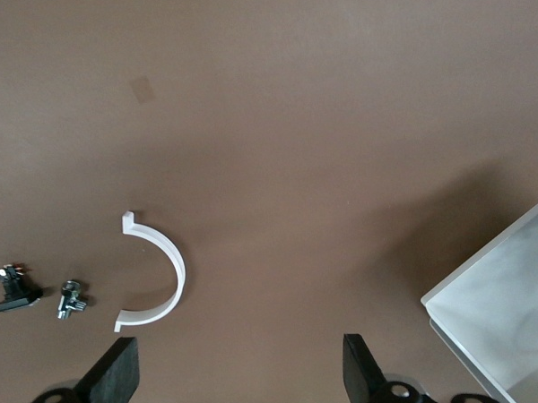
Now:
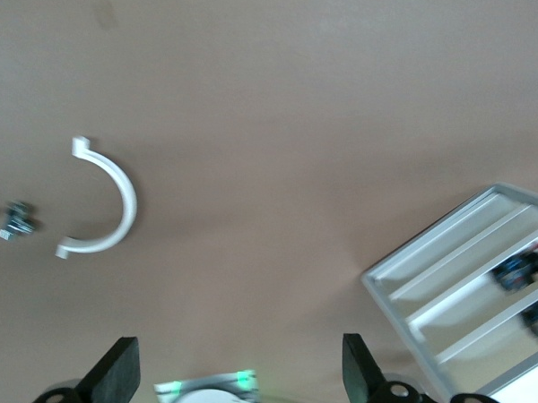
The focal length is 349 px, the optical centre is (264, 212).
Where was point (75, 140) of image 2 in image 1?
[123, 218]
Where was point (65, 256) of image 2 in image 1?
[121, 330]
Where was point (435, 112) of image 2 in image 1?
[497, 141]
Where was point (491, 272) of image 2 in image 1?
out of view
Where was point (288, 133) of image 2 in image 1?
[339, 183]
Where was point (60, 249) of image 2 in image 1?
[116, 323]
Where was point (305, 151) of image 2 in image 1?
[358, 199]
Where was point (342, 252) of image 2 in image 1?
[405, 297]
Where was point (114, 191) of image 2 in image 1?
[164, 260]
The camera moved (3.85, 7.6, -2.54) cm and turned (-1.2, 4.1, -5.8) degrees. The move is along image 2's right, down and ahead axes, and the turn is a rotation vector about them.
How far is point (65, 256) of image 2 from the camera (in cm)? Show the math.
Same point in image 1: (121, 330)
Lens distortion: small
Corrected for the turn = (121, 330) rotated by (1.2, -4.1, 5.8) degrees = (81, 309)
Shift in y = 309 - 256 = 53 px
Pixels from centre = 309 - 212 = 97 px
Depth = (focal length * move down - pixels from centre * move ahead) / shift = (349 * 7.6 - 97 * (-2.54)) / 53 = (2652.4 - (-246.38)) / 53 = 2898.78 / 53 = 54.7 cm
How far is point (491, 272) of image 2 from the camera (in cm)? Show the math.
Same point in image 1: out of view, so can't triangulate
Estimated depth ≈ 47.4 cm
